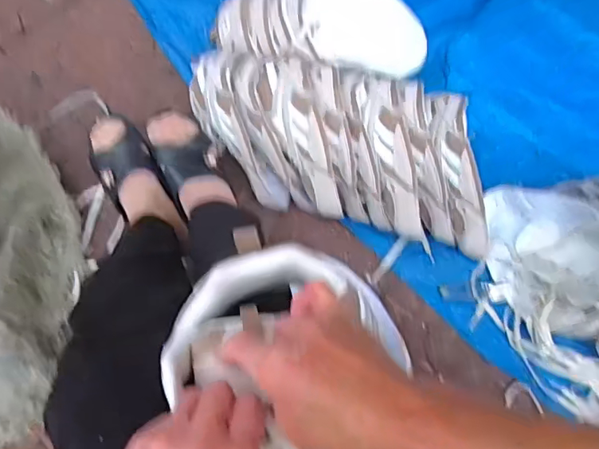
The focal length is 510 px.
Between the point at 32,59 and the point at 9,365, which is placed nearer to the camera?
the point at 9,365

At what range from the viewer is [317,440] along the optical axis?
24.7cm

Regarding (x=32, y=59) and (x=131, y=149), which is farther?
(x=32, y=59)

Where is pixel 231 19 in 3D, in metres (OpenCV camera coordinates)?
(-0.109, -0.328, 0.822)

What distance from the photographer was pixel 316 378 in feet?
0.82

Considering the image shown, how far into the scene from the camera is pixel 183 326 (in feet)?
1.11

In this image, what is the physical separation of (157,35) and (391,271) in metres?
0.58

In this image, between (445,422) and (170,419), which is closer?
(445,422)

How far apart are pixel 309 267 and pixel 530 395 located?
52.2 cm

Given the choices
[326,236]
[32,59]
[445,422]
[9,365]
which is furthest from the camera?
[32,59]

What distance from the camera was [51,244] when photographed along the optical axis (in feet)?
2.40

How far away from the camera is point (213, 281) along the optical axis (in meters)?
0.35

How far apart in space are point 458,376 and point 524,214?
0.854 ft

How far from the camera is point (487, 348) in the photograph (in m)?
0.73

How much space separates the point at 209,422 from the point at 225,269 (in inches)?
4.31

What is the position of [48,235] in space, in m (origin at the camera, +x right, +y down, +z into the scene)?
(-0.358, 0.015, 0.731)

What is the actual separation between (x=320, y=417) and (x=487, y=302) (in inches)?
22.45

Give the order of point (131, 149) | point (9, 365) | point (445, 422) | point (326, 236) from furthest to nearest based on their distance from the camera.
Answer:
point (326, 236)
point (131, 149)
point (9, 365)
point (445, 422)

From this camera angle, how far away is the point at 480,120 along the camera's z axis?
34.27 inches

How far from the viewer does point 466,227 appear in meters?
0.74

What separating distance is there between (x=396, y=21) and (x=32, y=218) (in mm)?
629

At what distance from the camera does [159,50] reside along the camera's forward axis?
2.952ft

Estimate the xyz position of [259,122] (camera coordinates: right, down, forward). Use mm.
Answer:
(-56, -142, 720)
